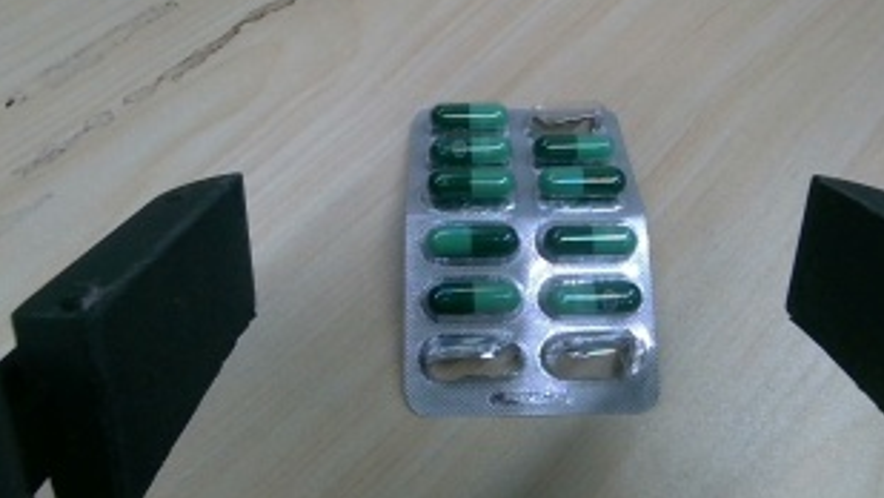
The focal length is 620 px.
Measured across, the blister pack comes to 2.3 in.
